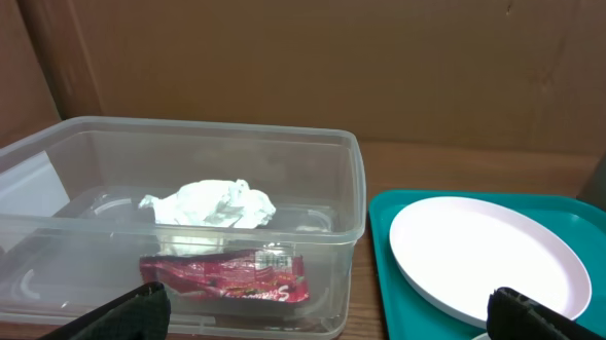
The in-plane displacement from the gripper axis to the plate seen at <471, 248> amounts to 15.3 cm right and 15.0 cm down.
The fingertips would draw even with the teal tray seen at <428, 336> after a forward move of 11.7 cm.
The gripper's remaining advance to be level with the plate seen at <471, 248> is 22.2 cm.
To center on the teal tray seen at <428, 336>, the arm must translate right.
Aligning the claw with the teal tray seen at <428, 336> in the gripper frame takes 8.0 cm right and 15.9 cm down.
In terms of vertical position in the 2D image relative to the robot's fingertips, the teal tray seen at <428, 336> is further down.
